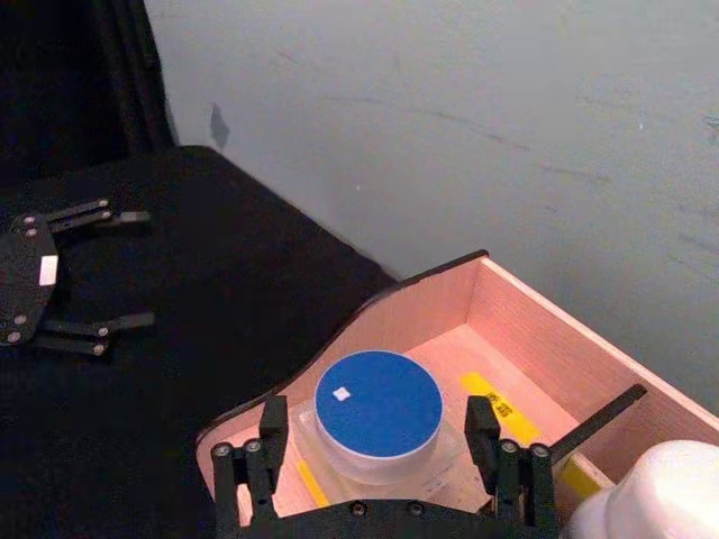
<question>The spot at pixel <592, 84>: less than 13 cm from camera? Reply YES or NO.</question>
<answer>NO.</answer>
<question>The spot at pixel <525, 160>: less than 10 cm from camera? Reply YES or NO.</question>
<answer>NO.</answer>
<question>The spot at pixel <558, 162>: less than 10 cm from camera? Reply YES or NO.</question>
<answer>NO.</answer>
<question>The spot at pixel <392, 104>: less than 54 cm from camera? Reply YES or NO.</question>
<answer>YES.</answer>
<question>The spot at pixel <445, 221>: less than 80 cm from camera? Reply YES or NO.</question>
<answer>YES.</answer>
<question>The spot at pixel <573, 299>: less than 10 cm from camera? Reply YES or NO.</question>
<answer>NO.</answer>
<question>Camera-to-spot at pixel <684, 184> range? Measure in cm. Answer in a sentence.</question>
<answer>In camera coordinates, the spot at pixel <684, 184> has a depth of 23.1 cm.</answer>
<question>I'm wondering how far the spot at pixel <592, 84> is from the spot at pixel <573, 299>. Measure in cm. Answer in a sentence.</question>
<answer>Taking depth into account, the spot at pixel <573, 299> and the spot at pixel <592, 84> are 14.3 cm apart.</answer>
